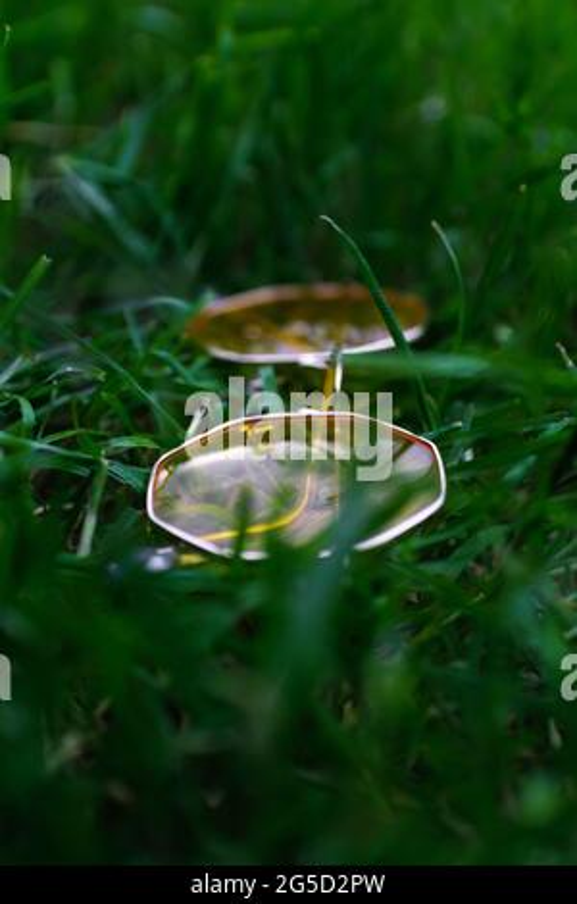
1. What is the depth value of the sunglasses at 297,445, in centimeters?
Looks like 37.3 cm.
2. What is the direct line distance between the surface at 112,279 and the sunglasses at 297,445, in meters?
I get 0.115 m.
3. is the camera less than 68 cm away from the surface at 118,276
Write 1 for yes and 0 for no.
1
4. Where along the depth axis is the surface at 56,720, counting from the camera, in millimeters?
It's roughly 319 mm from the lens.
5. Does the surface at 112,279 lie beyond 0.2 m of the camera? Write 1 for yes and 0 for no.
1
